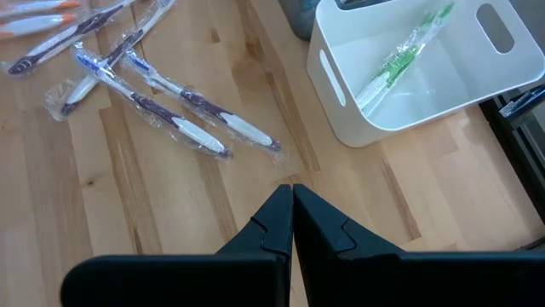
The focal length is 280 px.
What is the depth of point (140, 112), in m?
0.29
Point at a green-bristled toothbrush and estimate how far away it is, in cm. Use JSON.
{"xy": [400, 60], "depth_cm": 30.3}
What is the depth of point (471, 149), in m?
0.31
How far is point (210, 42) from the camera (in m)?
0.32
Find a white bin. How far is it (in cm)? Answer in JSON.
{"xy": [461, 72], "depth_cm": 32.7}
